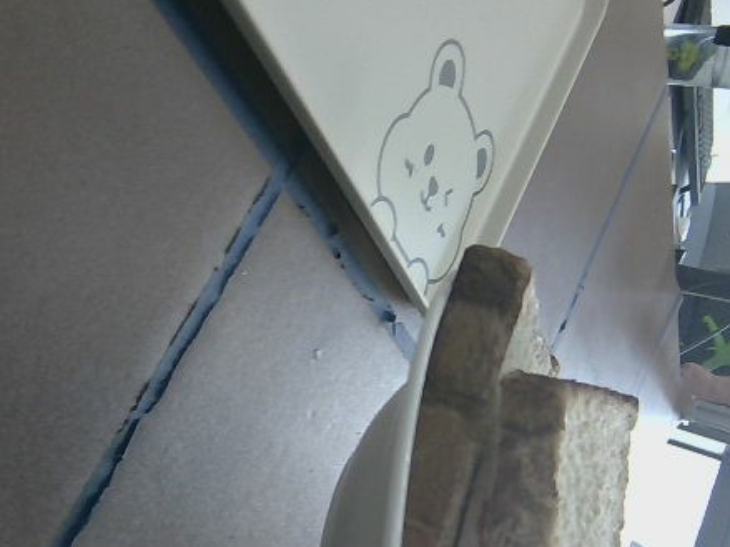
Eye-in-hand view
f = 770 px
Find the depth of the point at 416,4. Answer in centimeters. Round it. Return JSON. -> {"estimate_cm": 33}
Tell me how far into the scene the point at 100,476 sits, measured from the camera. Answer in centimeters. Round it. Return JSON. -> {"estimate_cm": 24}
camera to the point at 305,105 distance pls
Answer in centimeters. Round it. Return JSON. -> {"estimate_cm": 26}
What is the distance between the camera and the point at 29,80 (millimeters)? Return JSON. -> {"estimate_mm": 188}
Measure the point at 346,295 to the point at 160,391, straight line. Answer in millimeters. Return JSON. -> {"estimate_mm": 109}
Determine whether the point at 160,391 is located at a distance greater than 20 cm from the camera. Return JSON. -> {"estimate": true}
